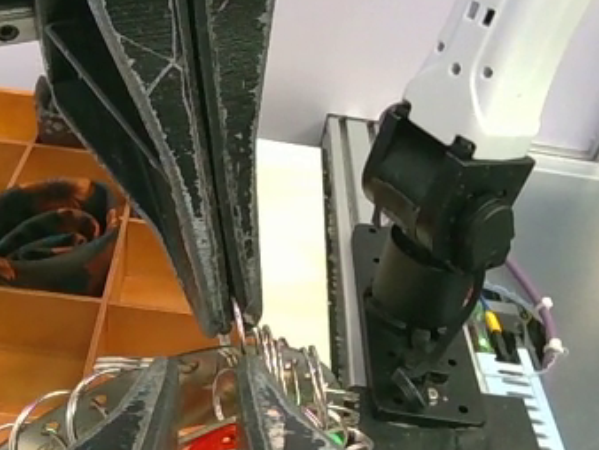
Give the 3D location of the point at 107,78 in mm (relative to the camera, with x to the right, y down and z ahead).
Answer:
(-42, -32, 151)

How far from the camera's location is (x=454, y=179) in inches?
15.11

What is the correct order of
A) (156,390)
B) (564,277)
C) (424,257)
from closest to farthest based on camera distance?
(156,390)
(424,257)
(564,277)

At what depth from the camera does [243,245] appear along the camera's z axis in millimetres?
143

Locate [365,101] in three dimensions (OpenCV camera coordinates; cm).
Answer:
(6.6, -12.6, 74.1)

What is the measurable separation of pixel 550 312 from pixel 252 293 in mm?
421

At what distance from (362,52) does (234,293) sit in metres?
0.597

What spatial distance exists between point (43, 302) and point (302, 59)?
16.44 inches

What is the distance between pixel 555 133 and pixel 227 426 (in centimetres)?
67.7

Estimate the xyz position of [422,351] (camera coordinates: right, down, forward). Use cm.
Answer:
(7.8, 8.2, 45.0)

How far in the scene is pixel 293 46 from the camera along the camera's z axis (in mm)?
703

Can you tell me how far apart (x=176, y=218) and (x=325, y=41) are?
58.9 cm

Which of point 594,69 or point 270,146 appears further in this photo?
point 594,69

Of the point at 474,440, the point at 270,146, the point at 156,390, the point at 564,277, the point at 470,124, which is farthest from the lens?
the point at 270,146

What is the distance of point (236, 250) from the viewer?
143 millimetres

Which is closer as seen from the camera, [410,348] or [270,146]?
[410,348]

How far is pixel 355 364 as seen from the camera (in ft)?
1.459

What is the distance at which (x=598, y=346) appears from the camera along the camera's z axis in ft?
1.679

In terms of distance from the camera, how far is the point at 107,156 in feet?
0.546

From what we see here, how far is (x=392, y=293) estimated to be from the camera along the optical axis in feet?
1.510

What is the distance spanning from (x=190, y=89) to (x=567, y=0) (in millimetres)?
282

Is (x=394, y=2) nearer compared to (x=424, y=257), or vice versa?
(x=424, y=257)

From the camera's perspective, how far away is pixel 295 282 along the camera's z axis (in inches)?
20.16
